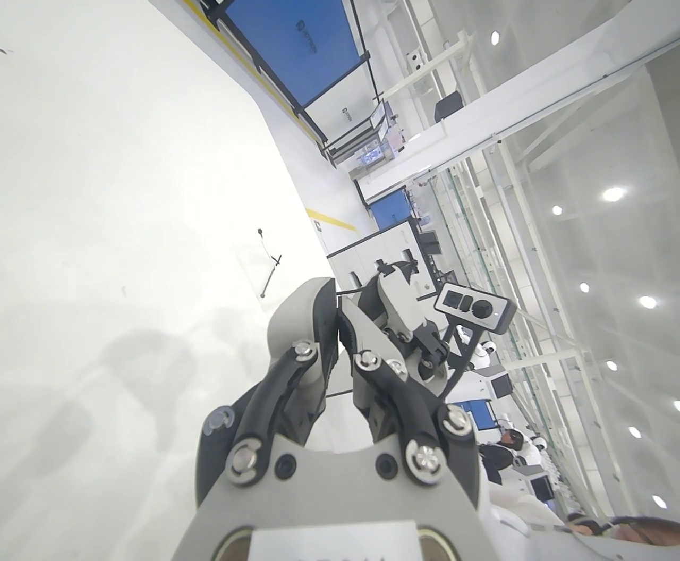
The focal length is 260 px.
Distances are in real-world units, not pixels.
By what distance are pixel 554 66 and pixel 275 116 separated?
9.146 feet

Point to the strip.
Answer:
(352, 292)

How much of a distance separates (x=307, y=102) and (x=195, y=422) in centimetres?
316.9

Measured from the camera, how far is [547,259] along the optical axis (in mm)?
3887

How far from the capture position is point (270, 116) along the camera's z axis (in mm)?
1956

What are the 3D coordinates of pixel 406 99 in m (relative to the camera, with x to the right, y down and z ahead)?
(1.169, -3.398, 4.077)

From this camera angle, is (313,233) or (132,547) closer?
(132,547)

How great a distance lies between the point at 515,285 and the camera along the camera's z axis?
438.2cm

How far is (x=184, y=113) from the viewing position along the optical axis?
30.1cm

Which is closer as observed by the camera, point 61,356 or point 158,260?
point 61,356

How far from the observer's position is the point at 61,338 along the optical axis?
136 mm

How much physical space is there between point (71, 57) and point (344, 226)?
2765 millimetres

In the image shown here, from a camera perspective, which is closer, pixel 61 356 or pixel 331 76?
pixel 61 356

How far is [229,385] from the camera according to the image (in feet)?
0.723

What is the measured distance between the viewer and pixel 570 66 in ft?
7.215

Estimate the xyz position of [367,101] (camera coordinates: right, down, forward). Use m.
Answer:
(0.365, -2.377, 2.894)

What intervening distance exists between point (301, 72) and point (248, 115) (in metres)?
2.398

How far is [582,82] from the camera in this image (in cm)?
219.4
